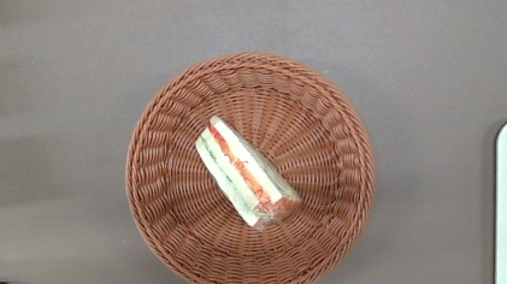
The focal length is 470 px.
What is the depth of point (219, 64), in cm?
52.3
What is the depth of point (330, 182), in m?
0.59
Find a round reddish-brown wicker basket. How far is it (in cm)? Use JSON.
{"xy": [153, 206], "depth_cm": 57.8}
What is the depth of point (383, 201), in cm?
60.7
